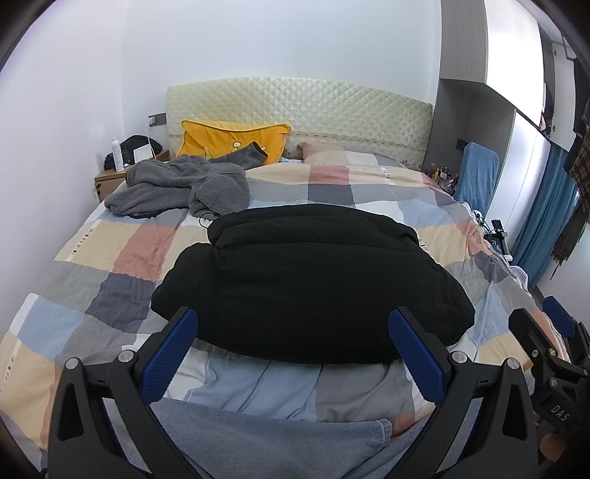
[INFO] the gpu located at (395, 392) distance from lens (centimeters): Not in view
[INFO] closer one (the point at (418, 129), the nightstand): nightstand
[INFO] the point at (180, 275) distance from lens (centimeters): 29.8
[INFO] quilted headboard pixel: (295, 107)
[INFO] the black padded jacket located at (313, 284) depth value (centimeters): 29.6
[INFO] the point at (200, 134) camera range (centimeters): 110.0
